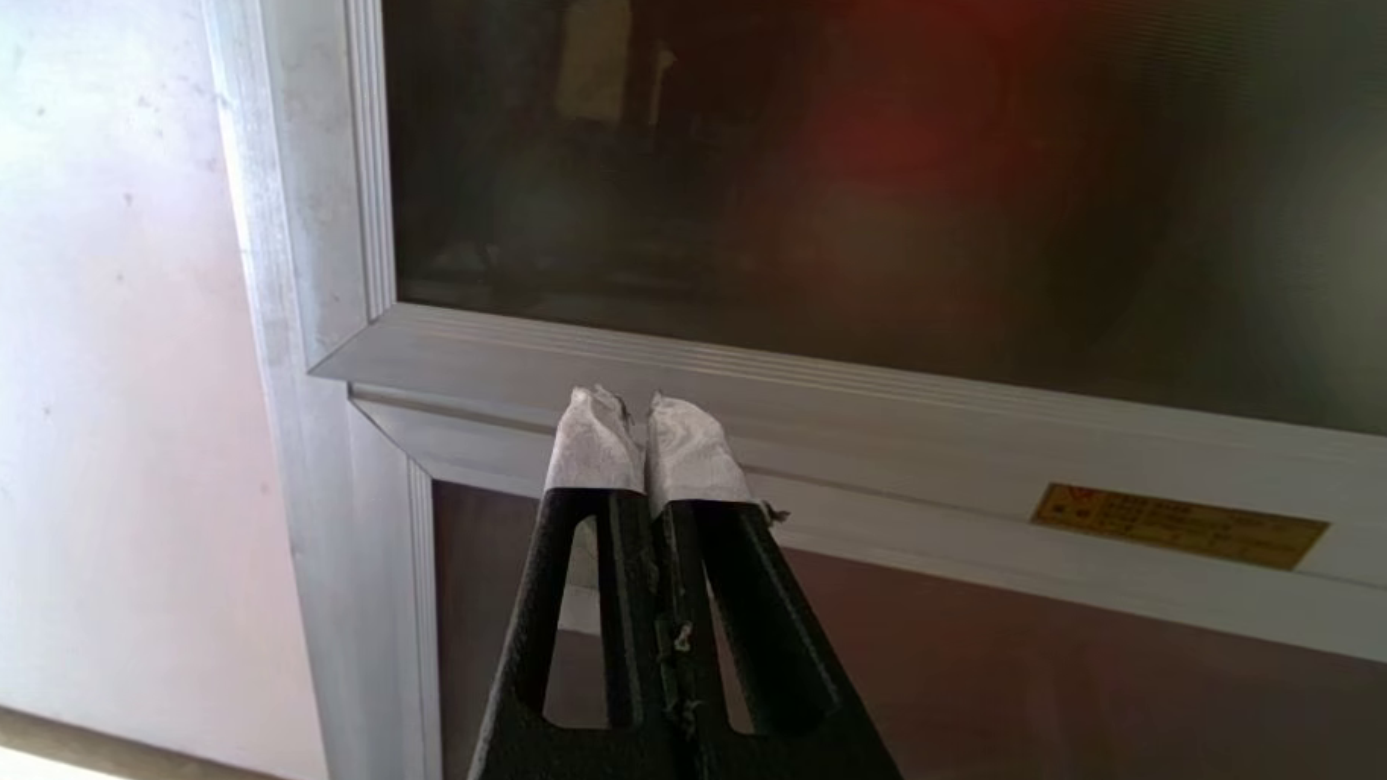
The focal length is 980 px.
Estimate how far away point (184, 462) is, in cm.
74.6
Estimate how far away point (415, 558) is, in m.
0.41
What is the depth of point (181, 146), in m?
0.57
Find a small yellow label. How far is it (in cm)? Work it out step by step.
Position in the image: (1223, 532)
Opposite edges: (1038, 506), (1311, 546)
Apparent span = √((1311 − 1038)² + (546 − 506)²) = 276 px
Physical span ≈ 8.5 cm
Distance from the camera = focal length × physical span ÷ apparent span = 980 × 8.5 ÷ 276 = 30.2 cm
